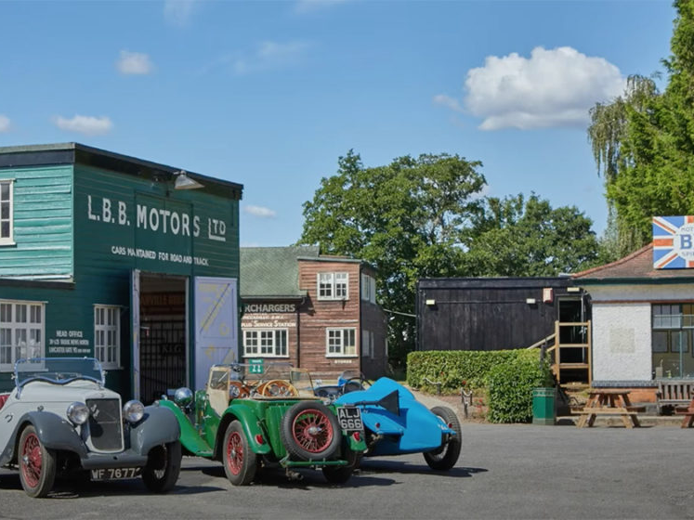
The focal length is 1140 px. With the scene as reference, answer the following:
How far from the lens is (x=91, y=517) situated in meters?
10.5

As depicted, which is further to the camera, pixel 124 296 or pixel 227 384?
pixel 124 296

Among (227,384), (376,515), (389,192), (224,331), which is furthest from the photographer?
(389,192)

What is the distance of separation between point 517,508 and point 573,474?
330 cm

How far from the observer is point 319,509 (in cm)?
1119

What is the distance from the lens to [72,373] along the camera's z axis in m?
13.5

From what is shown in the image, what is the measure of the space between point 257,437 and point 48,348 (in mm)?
10123

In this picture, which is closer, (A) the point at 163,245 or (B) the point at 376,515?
(B) the point at 376,515

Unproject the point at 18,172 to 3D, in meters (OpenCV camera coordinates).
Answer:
(-6.62, -1.77, 22.93)

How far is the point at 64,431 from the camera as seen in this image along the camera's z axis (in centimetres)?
1170

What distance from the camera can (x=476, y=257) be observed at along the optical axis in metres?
62.3

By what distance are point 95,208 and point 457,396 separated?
1681cm

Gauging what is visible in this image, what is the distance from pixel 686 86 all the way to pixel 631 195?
3.97 m

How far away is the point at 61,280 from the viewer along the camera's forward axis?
2253cm

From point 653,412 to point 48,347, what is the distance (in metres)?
14.1

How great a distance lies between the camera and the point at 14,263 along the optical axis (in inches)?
904

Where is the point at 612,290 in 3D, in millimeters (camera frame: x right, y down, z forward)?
(6833, 777, 29380)

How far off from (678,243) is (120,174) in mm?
14186

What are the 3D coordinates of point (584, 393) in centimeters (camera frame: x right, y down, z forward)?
(673, 377, 3232)

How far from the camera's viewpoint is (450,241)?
210ft

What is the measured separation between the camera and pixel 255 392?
46.6 feet

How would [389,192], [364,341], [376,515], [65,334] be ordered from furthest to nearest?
[389,192]
[364,341]
[65,334]
[376,515]

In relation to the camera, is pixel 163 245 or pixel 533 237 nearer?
pixel 163 245
